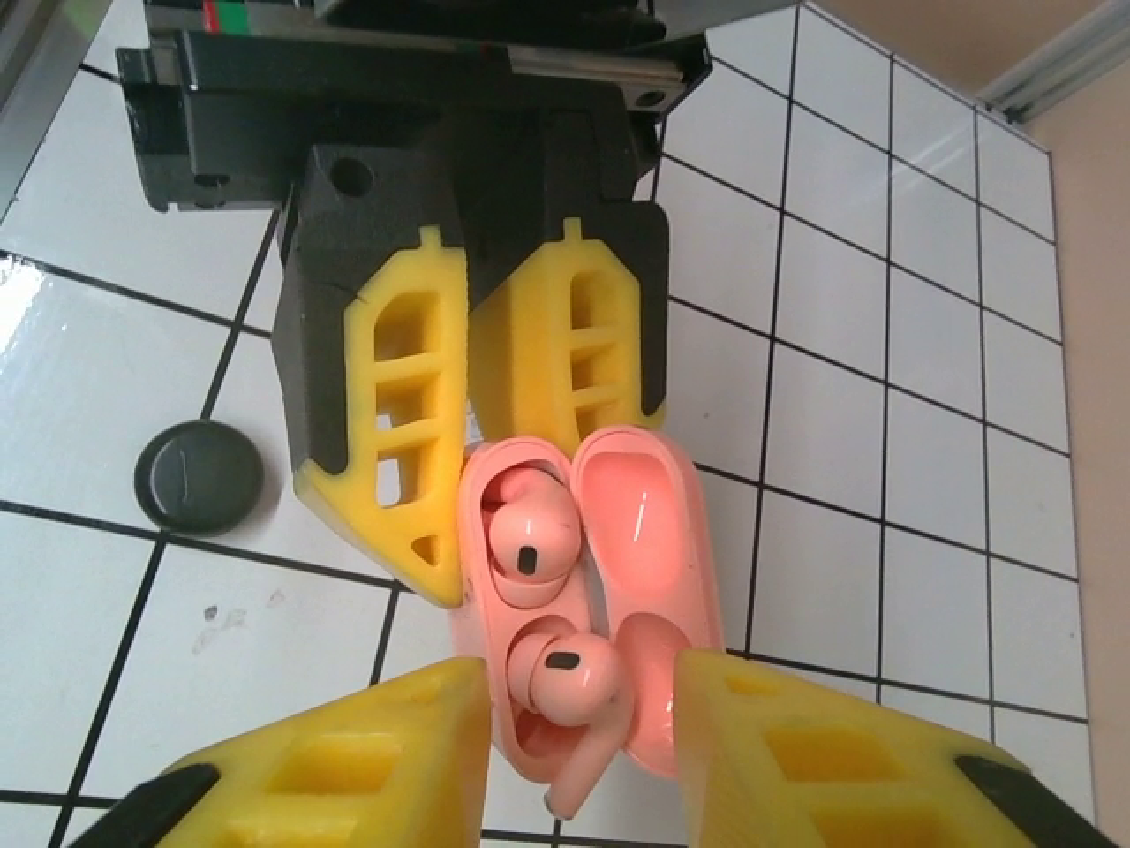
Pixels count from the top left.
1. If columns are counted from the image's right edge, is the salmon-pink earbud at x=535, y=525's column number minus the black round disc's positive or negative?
negative
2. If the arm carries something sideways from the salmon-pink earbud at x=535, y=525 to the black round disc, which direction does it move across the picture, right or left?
left
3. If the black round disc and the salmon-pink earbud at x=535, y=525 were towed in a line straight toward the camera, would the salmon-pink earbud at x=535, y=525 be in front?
yes
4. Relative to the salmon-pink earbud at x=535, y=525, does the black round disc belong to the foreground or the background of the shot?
the background
